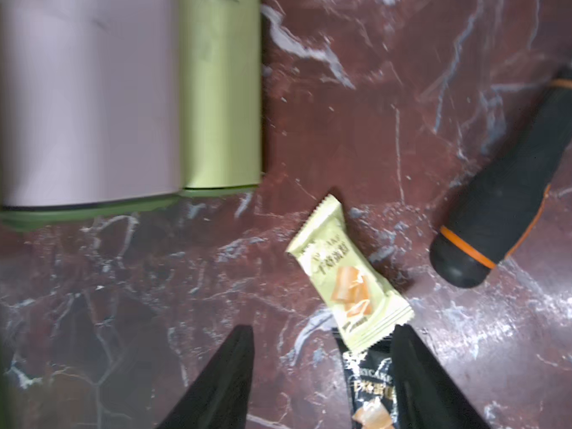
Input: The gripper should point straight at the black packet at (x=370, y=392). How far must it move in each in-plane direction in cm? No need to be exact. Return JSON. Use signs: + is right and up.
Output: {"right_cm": 3, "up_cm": -12}
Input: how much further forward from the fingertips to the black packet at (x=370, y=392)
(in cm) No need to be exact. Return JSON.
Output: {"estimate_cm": 5}
